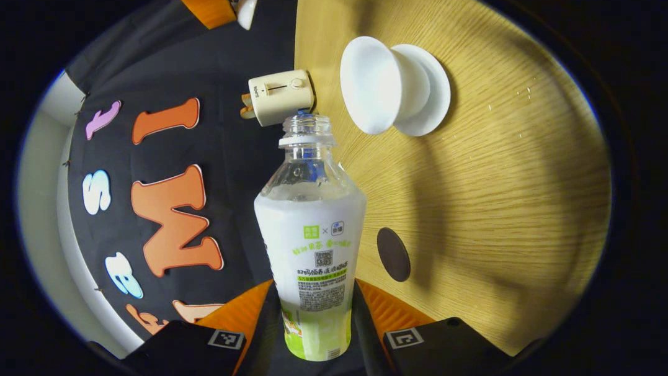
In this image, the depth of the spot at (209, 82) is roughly forty-five centimetres.
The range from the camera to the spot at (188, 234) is forty-seven centimetres.
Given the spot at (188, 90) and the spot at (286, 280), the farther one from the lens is the spot at (188, 90).
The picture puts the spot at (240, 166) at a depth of fifty-six centimetres.
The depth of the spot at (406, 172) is twenty-three centimetres.
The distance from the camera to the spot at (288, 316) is ten centimetres.
